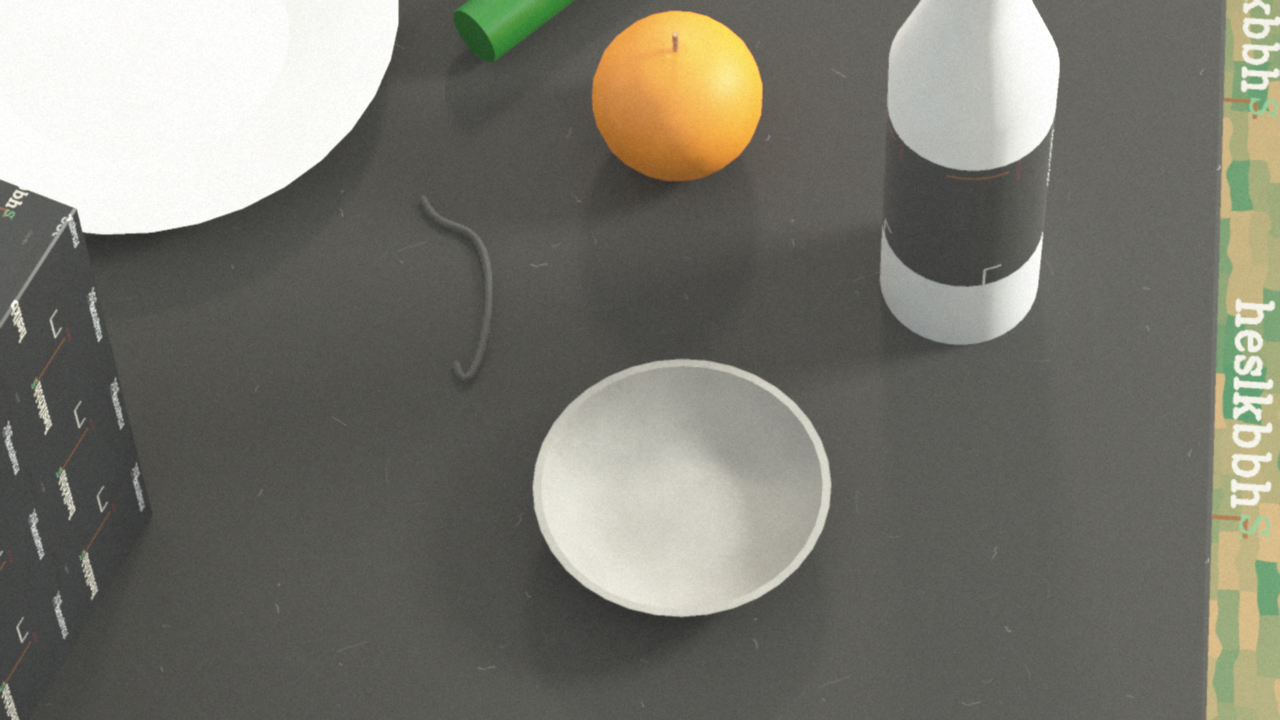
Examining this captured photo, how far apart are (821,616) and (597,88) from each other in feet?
0.742

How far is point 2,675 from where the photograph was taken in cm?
147.2

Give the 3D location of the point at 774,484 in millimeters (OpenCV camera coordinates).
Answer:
(49, 46, 1550)

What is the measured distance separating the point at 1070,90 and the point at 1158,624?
23.8 cm

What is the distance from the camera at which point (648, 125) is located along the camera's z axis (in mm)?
1588

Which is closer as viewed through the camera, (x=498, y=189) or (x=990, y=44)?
(x=990, y=44)

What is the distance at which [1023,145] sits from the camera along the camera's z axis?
1487 mm

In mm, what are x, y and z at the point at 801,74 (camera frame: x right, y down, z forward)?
(63, -112, 1657)

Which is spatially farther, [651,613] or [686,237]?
[686,237]

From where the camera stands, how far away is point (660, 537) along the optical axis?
1.542 metres

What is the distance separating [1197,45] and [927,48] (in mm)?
233

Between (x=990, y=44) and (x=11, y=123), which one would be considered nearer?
(x=990, y=44)

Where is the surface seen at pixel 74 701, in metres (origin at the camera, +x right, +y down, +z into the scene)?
(-0.204, 0.123, 1.517)

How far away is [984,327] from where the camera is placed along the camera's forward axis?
5.183 feet

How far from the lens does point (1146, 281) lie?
1601mm

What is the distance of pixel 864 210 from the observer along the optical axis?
162.1 centimetres

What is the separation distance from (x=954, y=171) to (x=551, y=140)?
21.0cm

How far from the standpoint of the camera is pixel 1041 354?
1.585 metres

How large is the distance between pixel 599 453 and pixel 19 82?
0.289 m

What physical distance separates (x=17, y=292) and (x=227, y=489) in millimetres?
212

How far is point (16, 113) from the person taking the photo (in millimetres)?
1651
